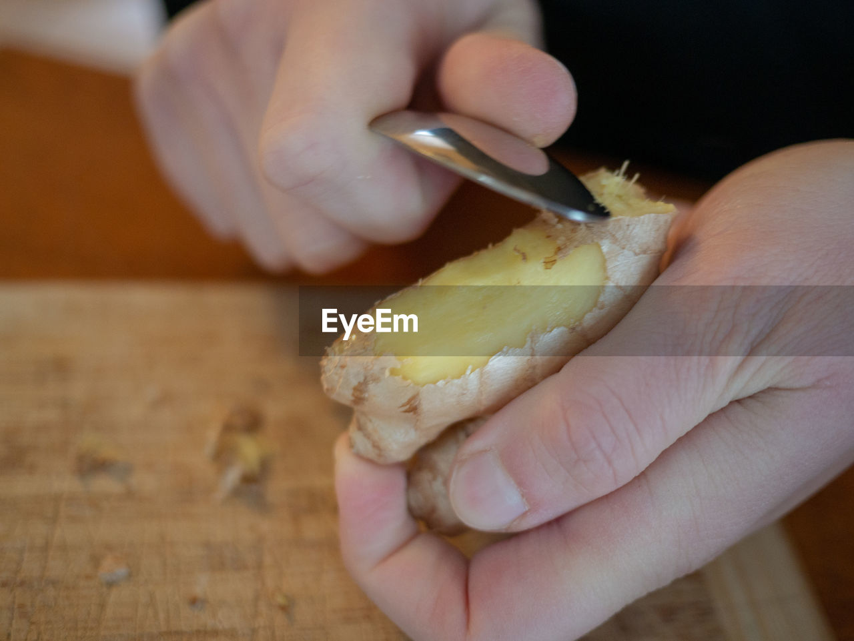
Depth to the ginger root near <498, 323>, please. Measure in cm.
approximately 18.6 centimetres
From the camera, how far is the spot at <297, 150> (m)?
approximately 0.208 metres
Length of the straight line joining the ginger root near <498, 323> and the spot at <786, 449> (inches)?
approximately 2.6 inches
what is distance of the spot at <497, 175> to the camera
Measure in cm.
approximately 17.7 centimetres
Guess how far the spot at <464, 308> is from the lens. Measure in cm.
approximately 18.6 centimetres
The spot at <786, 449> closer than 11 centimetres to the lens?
no
